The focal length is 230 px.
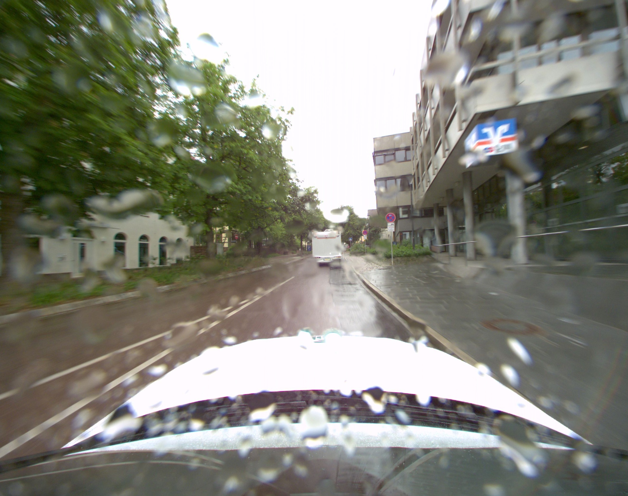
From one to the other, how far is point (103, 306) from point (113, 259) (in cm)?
1058

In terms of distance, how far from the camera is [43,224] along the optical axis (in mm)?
8361

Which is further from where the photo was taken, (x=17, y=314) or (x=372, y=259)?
(x=372, y=259)

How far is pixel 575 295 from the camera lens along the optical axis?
172 inches

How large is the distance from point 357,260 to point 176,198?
46.9ft

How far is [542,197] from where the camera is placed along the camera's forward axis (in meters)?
12.1

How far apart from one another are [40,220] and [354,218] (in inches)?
2222

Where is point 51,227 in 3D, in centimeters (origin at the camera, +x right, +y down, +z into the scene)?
(-974, -68, 856)

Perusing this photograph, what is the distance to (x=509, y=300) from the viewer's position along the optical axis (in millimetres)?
5222

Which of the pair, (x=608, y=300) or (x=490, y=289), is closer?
(x=608, y=300)

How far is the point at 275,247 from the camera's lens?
42031 millimetres

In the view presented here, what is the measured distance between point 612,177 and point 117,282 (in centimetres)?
1681

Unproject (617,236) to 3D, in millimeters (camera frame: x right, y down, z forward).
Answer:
(8807, -311, 6907)

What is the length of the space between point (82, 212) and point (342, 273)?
14.1 metres

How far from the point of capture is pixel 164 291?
905 centimetres

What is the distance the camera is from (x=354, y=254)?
3144 cm

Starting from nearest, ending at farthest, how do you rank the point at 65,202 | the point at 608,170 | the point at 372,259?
the point at 608,170 < the point at 65,202 < the point at 372,259

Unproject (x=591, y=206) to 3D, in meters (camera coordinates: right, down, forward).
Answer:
(9.01, -1.30, 7.75)

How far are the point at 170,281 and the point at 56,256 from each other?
825 cm

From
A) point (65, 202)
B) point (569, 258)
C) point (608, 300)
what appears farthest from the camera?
point (569, 258)

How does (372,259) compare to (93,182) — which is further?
(372,259)

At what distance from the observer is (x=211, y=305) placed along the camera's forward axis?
608cm

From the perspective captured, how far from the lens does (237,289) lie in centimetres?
860
